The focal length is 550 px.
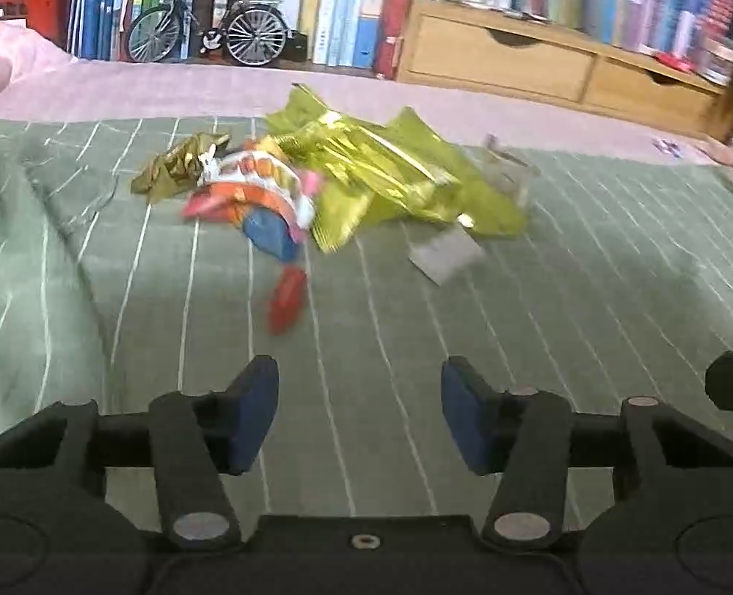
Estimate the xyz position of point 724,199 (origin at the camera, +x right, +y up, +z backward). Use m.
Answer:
(0.394, 0.097, -0.503)

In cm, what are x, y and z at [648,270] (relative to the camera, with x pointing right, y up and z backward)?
(20.1, 1.5, -35.5)

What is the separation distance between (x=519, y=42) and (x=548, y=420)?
59.4 centimetres

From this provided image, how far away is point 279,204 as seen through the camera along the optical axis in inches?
10.81

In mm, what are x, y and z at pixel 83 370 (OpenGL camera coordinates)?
(-115, -32, -203)

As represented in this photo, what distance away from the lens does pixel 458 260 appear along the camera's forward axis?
31.1cm

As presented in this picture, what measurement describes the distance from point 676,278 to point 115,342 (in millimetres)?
361

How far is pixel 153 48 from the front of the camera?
0.494 m

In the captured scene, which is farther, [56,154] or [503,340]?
[56,154]

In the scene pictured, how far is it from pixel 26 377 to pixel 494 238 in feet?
0.912

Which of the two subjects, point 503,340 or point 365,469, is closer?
point 365,469

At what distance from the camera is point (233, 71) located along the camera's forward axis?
503 mm

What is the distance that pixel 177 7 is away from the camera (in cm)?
48.0

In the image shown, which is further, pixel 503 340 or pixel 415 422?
pixel 503 340

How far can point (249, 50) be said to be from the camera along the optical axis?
20.83 inches

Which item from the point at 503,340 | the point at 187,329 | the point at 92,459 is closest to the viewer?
the point at 92,459

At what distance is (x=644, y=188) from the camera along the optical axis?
1.544ft

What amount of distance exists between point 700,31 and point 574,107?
0.854 feet

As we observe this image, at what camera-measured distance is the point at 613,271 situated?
0.345 metres

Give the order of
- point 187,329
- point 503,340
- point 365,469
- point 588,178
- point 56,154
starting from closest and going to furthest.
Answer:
1. point 365,469
2. point 187,329
3. point 503,340
4. point 56,154
5. point 588,178

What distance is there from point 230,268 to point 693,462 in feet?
0.787

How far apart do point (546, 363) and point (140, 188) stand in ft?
0.818

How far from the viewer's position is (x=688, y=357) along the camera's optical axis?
288 mm
